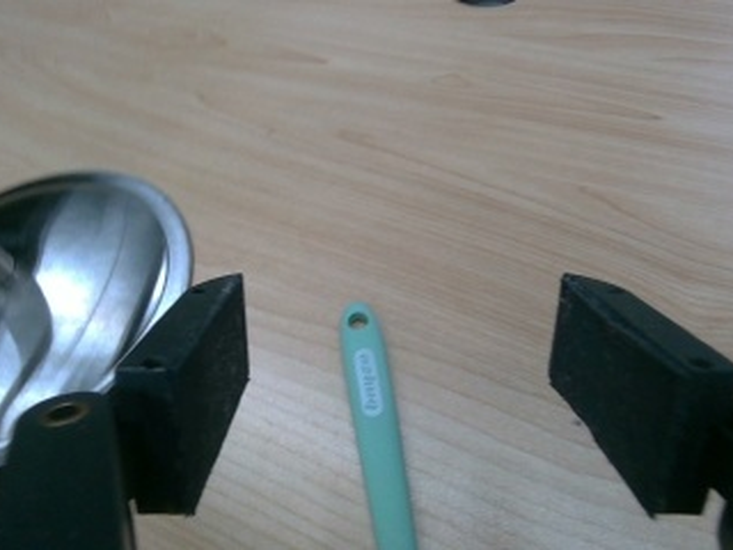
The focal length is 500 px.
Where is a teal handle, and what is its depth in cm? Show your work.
Location: (360, 338)
Edge pixels: (355, 431), (397, 423)
Size in the image = sqrt((397 - 355)**2 + (431 - 423)**2) = 43 px
Actual size ~ 1.4 cm
Depth = focal length * actual size / size in the image = 500 * 1.4 / 43 = 16.3 cm
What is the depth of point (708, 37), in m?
0.26
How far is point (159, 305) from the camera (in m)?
0.20
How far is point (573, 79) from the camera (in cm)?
25.3
